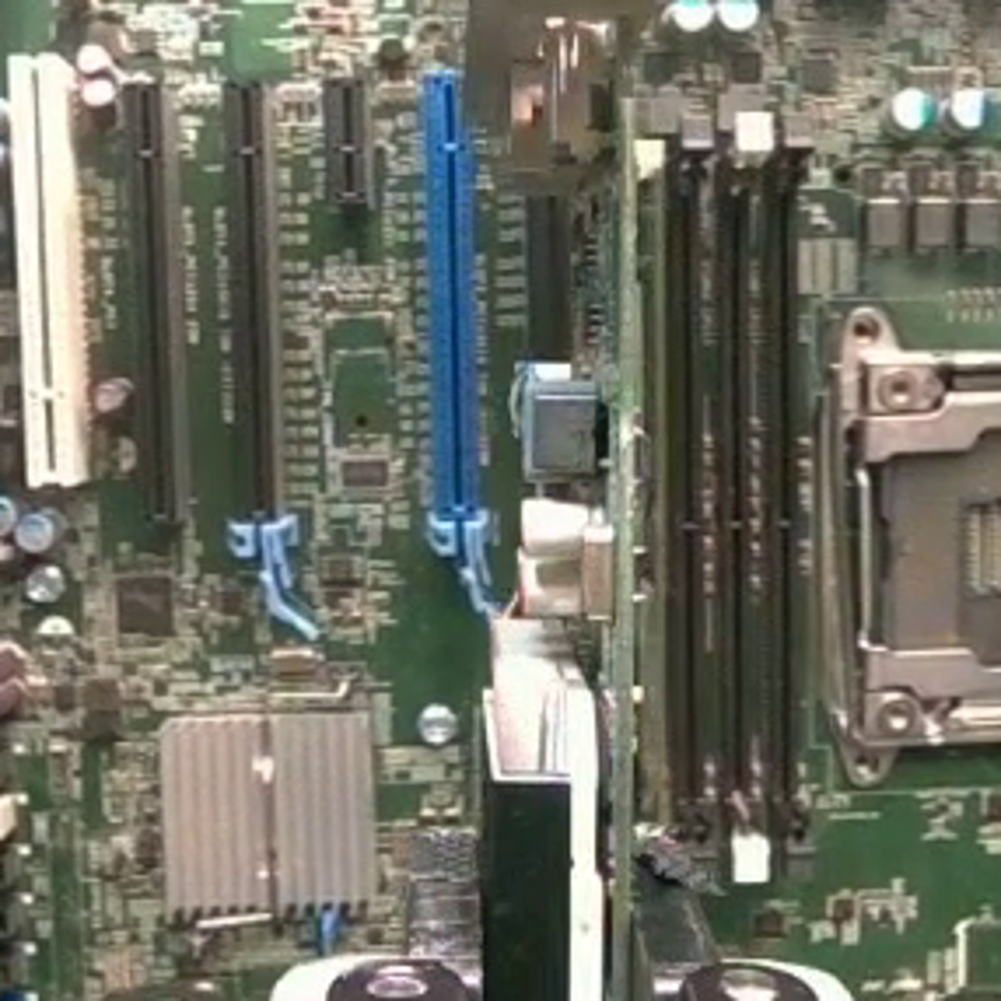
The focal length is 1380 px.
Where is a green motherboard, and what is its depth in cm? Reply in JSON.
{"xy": [334, 120], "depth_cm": 28.3}
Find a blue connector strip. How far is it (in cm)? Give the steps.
Pixel: (453, 313)
Opposite edges: (452, 71), (460, 578)
Span in the image = √((460 − 452)² + (578 − 71)²) = 507 px
True span ≈ 10.4 cm
Depth = focal length × true span ÷ span in the image = 1380 × 10.4 ÷ 507 = 28.3 cm
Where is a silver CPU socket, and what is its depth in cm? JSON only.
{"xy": [999, 530], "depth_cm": 29.4}
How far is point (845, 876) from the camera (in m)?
0.302
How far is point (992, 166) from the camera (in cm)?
29.0
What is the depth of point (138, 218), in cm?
28.4
